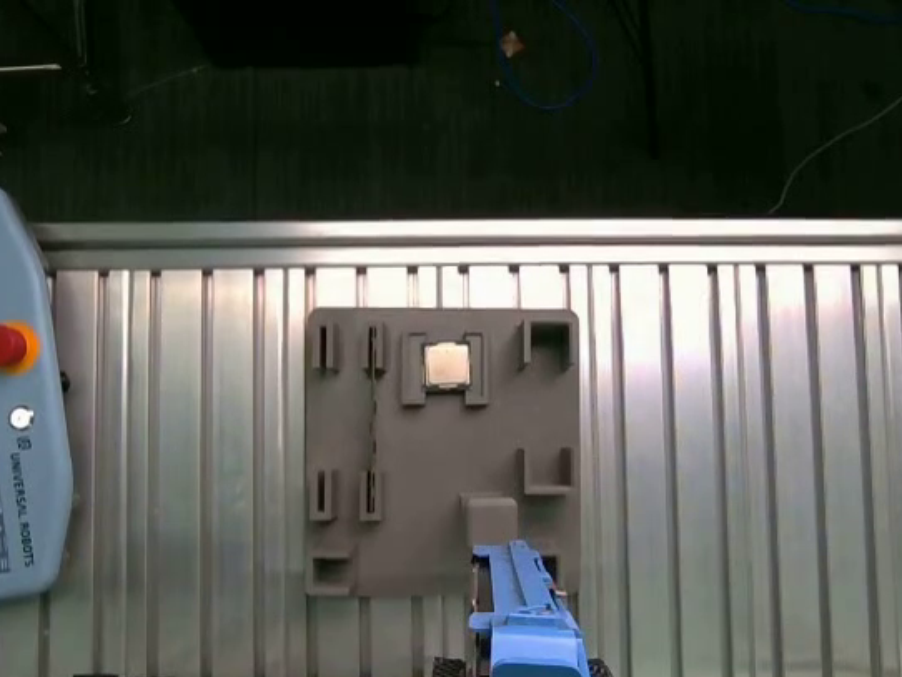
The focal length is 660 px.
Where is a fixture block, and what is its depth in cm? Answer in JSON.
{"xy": [438, 483], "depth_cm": 49.6}
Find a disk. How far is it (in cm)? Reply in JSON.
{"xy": [528, 651], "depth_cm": 12.2}
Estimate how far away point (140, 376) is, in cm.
50.1
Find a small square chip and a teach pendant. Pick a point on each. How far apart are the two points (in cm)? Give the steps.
Small square chip: at (445, 365), depth: about 48.9 cm
Teach pendant: at (4, 433), depth: about 45.6 cm
Gap in the image plane: about 31.1 cm
Depth gap = 48.9 - 45.6 = 3.3 cm
Distance = sqrt(gap in the image plane^2 + depth gap^2) = sqrt(31.1^2 + 3.3^2) = 31.3 cm
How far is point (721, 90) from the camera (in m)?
1.405
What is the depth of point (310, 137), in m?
1.350
